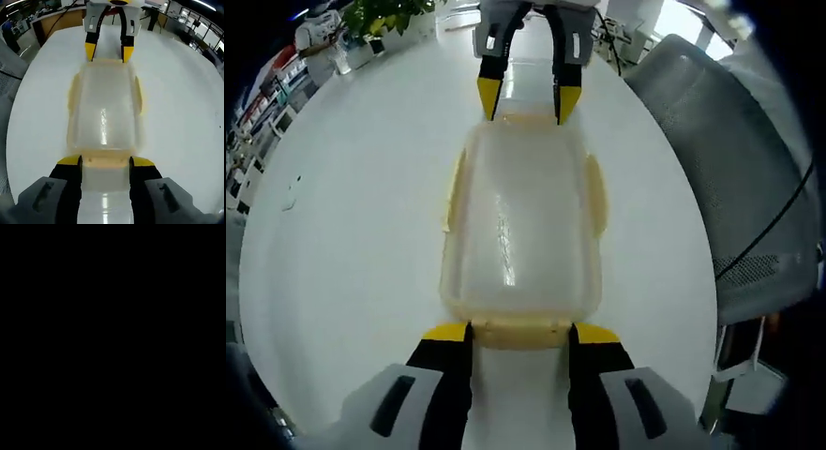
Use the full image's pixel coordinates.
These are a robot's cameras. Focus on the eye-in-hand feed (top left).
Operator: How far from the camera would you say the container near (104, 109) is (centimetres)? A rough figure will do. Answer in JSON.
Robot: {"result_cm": 14}
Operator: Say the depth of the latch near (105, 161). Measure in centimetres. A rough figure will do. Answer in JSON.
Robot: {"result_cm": 11}
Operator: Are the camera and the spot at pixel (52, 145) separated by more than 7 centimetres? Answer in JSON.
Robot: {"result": true}
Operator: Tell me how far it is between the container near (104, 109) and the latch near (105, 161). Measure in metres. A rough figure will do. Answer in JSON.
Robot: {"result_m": 0.07}
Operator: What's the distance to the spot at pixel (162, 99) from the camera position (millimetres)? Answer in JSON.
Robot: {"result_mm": 175}
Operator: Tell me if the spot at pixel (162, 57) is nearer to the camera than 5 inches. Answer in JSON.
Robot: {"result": false}
